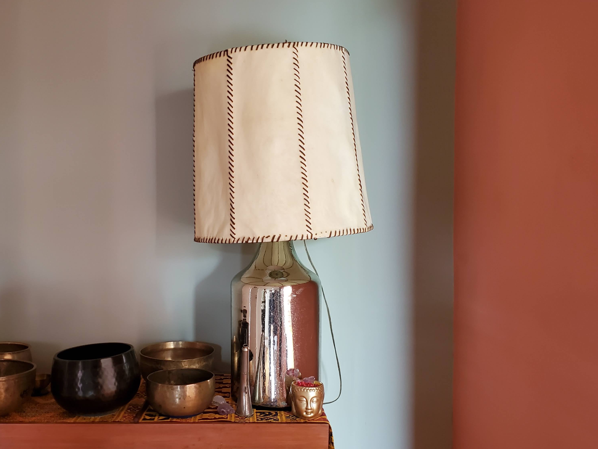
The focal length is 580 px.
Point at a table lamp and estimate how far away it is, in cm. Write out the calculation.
Position in the image: (275, 194)
Endpoints: (275, 408), (278, 44)
Apparent size = √((278 - 275)² + (408 - 44)²) = 364 px
True size ≈ 60.4 cm
Depth = focal length × true size / apparent size = 580 × 60.4 / 364 = 96.2 cm
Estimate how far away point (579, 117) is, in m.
0.84
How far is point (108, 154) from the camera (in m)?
1.25
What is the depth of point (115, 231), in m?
1.25
